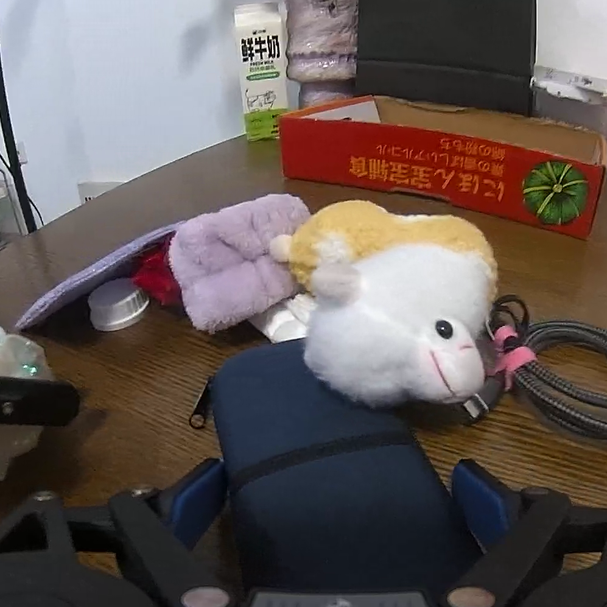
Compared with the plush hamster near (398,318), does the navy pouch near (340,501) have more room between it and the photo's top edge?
Yes
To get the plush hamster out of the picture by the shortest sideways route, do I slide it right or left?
Right
